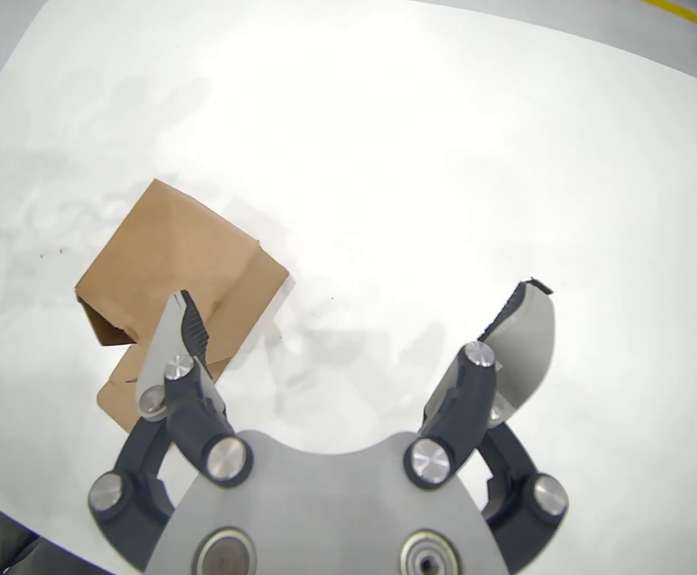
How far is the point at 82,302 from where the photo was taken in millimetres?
143

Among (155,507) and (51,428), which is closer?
(155,507)

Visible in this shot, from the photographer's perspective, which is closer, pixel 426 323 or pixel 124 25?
pixel 426 323

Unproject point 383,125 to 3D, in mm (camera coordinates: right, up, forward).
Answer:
(31, 150, 244)

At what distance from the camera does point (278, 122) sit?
0.245m

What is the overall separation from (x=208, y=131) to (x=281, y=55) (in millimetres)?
110

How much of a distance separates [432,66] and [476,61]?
4.6 cm

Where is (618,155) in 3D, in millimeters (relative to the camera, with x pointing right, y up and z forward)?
(256, 124, 237)

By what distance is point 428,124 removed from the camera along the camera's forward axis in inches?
9.57

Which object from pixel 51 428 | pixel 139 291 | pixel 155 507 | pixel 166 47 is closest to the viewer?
pixel 155 507

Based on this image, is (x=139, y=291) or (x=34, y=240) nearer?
(x=139, y=291)

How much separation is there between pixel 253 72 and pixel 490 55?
24.1 cm

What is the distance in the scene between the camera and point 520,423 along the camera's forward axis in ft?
0.688

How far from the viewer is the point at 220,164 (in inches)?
9.46

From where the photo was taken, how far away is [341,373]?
0.216 meters

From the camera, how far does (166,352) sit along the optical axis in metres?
0.087

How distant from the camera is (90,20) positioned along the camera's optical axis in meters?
0.268

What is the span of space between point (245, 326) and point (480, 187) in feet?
0.751

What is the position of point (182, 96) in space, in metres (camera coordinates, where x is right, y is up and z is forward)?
(-0.169, 0.194, 0.250)

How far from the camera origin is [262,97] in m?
0.249

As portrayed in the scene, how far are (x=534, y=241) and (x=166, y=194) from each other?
0.904ft

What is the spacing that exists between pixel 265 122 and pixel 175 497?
0.333 m

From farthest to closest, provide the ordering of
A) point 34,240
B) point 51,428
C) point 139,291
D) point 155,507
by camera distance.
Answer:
point 34,240 > point 51,428 > point 139,291 > point 155,507
